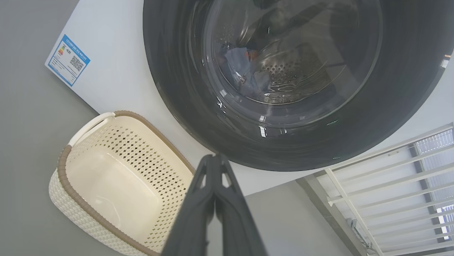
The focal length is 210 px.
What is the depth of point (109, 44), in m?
0.399
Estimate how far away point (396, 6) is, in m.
0.267
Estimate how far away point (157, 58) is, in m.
0.360
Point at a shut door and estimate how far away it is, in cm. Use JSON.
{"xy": [177, 80], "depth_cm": 37.8}
